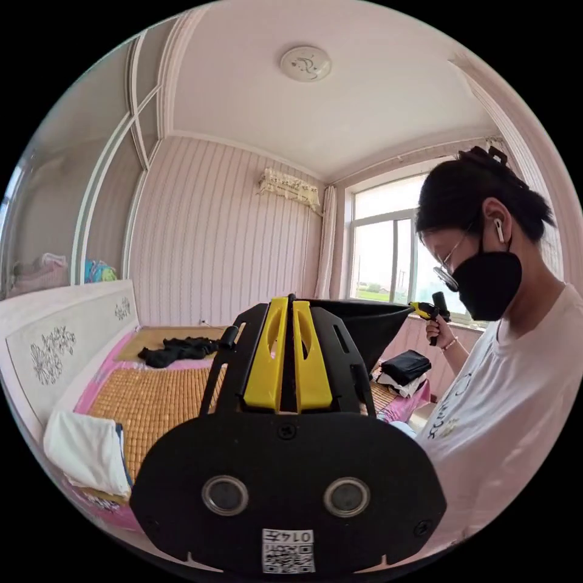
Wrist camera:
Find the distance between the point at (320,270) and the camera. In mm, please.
~2872 mm.
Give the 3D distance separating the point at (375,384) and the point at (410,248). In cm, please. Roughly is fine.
~189 cm.
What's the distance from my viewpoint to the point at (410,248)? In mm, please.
~1986 mm.
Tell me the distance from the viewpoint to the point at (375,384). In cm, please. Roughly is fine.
~109 cm.
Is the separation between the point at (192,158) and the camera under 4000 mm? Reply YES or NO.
YES.
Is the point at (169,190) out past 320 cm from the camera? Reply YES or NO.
NO.
